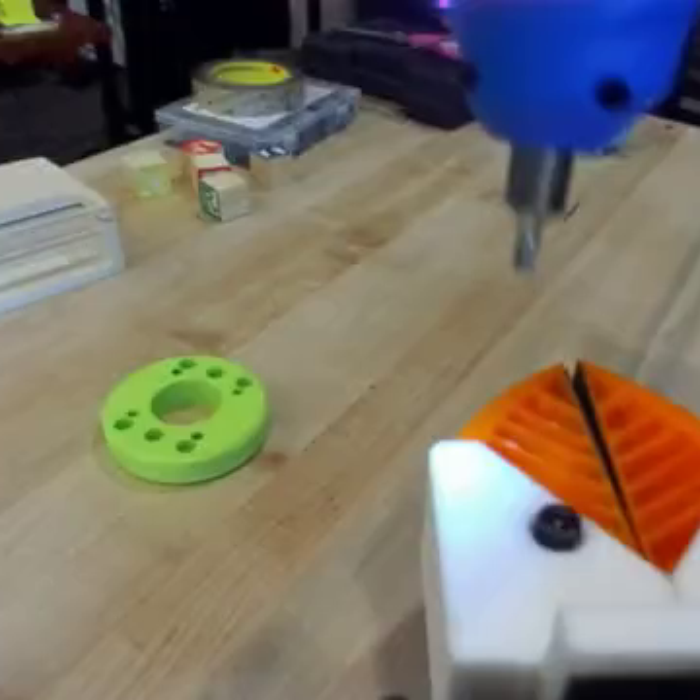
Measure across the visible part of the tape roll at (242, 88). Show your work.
True size ≈ 10.8 cm
Edge pixels: (193, 88), (302, 88)
Size in the image = 302 - 193 = 109 px
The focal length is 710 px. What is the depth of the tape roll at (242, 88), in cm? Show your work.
Depth = focal length × true size / size in the image = 710 × 10.8 / 109 = 70.3 cm
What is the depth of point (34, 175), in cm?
52.4
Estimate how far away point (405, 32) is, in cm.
87.6
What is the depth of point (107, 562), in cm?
33.0
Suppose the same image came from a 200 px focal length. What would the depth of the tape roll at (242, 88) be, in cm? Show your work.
Depth = focal length × true size / size in the image = 200 × 10.8 / 109 = 19.8 cm
